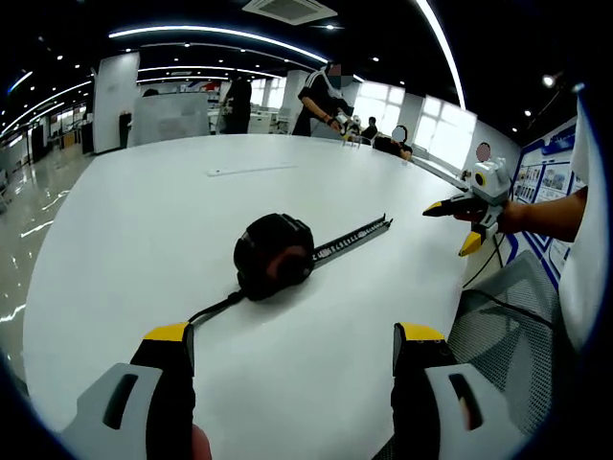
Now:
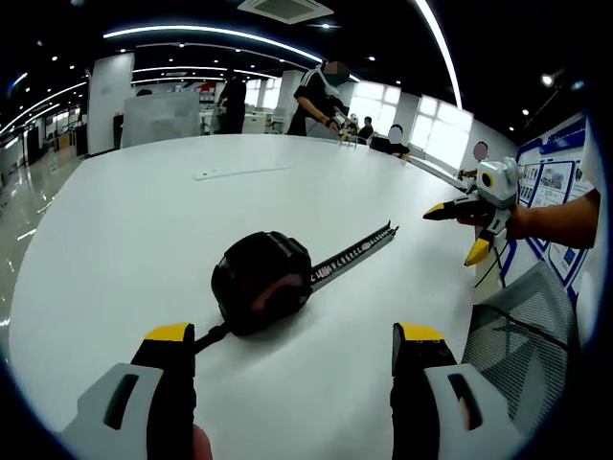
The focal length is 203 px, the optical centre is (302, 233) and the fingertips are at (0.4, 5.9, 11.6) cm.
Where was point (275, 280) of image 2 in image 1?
[285, 248]
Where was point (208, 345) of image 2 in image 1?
[225, 309]
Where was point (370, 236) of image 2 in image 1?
[366, 225]
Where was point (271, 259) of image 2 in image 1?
[282, 232]
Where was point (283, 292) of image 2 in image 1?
[290, 261]
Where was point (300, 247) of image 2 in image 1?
[304, 226]
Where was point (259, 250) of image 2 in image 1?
[273, 226]
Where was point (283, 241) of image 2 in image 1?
[291, 221]
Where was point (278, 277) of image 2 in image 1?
[287, 246]
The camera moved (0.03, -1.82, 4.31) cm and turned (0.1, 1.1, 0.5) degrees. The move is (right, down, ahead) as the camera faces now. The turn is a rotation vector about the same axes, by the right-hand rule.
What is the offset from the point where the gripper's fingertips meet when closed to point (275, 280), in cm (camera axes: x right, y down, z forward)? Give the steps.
Match in image 1: (285, 248)
Lens distortion: small
Corrected for the turn = (285, 248) rotated by (-0.1, -1.1, -0.5) degrees = (281, 249)
Shift in y = 249 - 280 = -31 px
Pixels from centre = 249 - 233 = 16 px
Depth = (focal length * move down - pixels from centre * move ahead) / shift = (203 * (-1.82) - 16 * 4.31) / (-31) = (-369.46 - 68.96) / (-31) = -438.42 / (-31) = 14.1 cm
Right of the camera = (x - centre x) * depth / focal length = (275 - 302) * 14.1 / 203 = -1.9 cm
Down from the camera = (y - centre y) * depth / focal length = (280 - 233) * 14.1 / 203 = 3.3 cm
Offset = (right, down, depth) - fingertips = (-1.9, 3.3, 14.1) - (0.4, 5.9, 11.6) = (-2.3, -2.6, 2.5) cm
Between the fingers? no
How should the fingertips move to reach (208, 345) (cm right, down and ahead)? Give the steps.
Match in image 1: (225, 309)
Lens distortion: too large to triangulate
Depth by eye ~ 14.4 cm
Right of the camera ~ -8.2 cm
Down from the camera ~ 9.8 cm
Offset = (right, down, depth) - fingertips = (-8.2, 9.8, 14.4) - (0.4, 5.9, 11.6) = (-8.6, 3.9, 2.8) cm
Between the fingers? no
